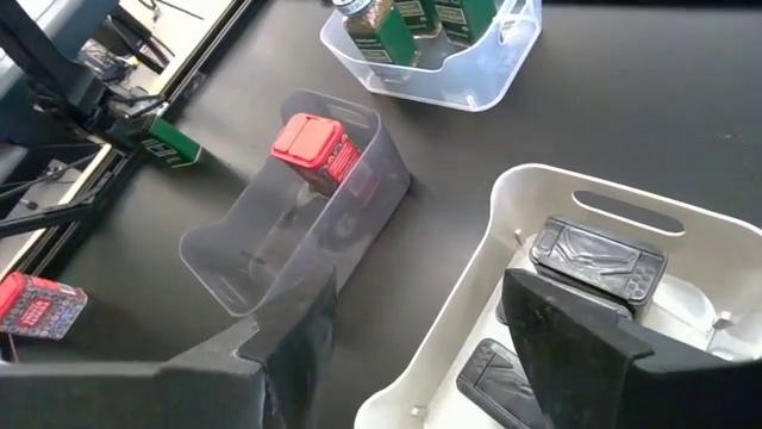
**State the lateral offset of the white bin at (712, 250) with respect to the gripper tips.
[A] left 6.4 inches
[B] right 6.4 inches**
[B] right 6.4 inches

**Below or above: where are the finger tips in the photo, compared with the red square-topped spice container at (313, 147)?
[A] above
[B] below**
[B] below

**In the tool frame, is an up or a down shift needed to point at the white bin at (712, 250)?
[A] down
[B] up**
[A] down

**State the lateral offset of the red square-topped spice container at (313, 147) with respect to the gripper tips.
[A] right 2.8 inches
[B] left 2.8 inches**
[B] left 2.8 inches

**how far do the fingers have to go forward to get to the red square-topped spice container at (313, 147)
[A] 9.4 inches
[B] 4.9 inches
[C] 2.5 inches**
[A] 9.4 inches

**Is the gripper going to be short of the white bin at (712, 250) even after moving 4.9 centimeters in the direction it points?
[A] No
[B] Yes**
[B] Yes

